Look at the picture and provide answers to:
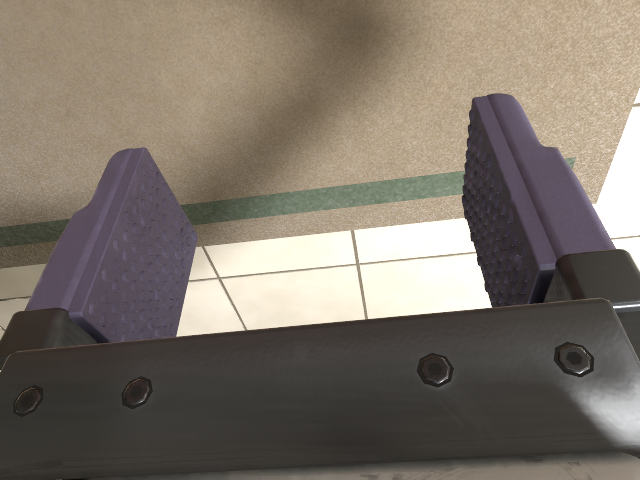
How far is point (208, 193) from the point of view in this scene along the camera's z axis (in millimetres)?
923

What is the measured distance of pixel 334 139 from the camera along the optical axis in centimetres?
82.6

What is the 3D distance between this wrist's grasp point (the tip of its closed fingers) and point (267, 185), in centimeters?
78.8

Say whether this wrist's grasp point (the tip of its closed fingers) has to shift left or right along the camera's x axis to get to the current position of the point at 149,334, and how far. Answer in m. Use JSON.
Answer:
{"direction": "left", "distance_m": 0.040}

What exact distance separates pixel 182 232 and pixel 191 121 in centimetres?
72.0

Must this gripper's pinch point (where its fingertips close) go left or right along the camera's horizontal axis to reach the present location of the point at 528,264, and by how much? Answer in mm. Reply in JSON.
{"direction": "right", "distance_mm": 39}

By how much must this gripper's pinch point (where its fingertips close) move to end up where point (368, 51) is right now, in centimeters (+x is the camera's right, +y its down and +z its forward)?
(7.7, -27.5, 57.7)

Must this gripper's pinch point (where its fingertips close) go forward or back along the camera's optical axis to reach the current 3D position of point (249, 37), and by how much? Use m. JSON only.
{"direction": "forward", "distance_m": 0.563}

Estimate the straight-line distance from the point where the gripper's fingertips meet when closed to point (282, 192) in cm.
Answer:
79.6

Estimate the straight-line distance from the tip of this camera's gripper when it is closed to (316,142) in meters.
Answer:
0.719

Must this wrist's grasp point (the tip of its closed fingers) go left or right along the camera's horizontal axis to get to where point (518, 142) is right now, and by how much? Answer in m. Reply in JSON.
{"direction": "right", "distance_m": 0.044}

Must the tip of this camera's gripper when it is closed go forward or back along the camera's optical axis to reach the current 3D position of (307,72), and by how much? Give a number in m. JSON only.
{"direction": "forward", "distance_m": 0.603}

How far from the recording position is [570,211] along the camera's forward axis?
0.082 metres

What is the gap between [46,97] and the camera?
769 mm

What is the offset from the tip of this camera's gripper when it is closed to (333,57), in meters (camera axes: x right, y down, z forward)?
(0.023, -0.269, 0.585)

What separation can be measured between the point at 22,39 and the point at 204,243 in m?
0.499

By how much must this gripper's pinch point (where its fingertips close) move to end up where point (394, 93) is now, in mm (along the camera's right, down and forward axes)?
(126, -226, 629)

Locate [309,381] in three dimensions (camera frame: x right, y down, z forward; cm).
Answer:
(-0.1, 2.0, 6.4)

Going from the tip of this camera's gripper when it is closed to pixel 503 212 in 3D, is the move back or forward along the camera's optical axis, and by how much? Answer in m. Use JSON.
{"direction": "back", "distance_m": 0.037}

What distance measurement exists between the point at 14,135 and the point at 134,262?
901 millimetres
